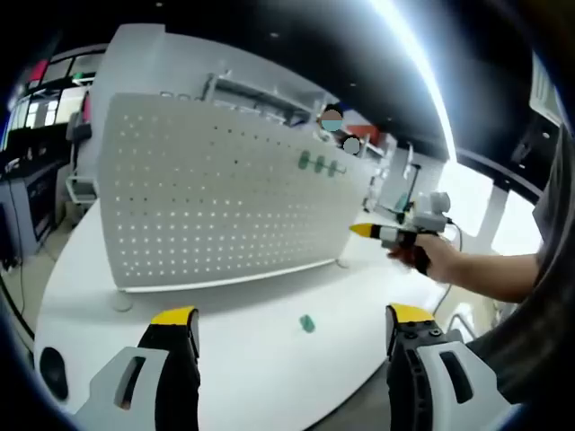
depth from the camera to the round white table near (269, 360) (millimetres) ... 265
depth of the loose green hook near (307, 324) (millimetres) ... 363
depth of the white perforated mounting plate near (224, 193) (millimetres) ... 333
